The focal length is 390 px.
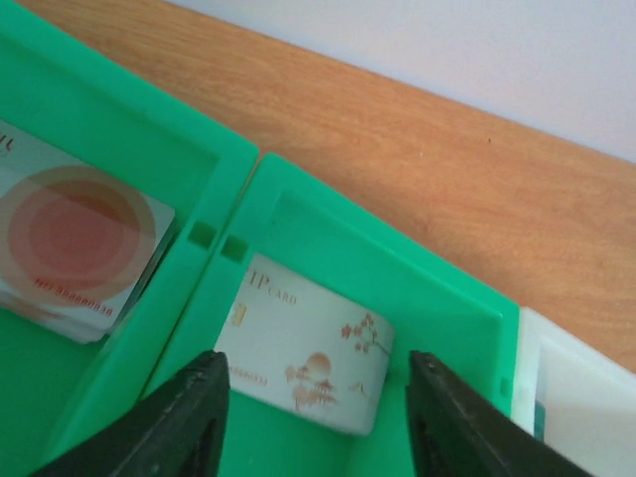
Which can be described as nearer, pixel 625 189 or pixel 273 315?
pixel 273 315

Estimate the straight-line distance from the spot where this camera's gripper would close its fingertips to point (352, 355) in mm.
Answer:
92

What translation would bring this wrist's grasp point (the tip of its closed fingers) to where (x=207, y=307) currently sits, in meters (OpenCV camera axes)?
(-0.029, -0.015, 0.008)

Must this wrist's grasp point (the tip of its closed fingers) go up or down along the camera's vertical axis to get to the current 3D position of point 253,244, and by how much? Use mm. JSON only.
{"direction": "up", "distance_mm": 31}

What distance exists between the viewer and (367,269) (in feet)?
0.51

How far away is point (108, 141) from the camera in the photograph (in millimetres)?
133

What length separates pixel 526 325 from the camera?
15.6cm

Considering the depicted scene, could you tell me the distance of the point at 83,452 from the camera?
0.05 meters

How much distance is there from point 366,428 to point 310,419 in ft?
0.09

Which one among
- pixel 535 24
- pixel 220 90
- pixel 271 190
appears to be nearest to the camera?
pixel 271 190

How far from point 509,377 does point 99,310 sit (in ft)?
0.50

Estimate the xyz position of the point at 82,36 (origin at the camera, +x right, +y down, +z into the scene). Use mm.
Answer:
(-113, -97, 188)

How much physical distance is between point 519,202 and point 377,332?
0.626 ft

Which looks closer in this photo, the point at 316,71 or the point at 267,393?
the point at 267,393

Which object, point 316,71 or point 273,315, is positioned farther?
point 316,71

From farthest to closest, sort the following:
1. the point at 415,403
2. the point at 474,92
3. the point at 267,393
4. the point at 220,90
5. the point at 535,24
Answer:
1. the point at 474,92
2. the point at 535,24
3. the point at 220,90
4. the point at 267,393
5. the point at 415,403

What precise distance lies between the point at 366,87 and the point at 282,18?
70 mm

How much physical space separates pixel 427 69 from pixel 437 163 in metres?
0.07

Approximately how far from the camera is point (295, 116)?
0.759 ft

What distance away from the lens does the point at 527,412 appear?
0.14 metres

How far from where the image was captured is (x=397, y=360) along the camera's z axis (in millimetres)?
191

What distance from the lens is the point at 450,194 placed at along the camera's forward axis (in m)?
0.27

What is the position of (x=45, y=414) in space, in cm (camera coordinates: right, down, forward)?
(-9.9, 6.6, 14.2)

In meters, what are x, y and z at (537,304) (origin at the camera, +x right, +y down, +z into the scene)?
(0.164, 0.051, 0.284)

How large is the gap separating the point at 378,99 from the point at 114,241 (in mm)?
193

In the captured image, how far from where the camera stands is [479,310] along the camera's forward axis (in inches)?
6.03

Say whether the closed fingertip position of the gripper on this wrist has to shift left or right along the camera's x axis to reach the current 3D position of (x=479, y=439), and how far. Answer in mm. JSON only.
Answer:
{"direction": "right", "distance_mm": 26}
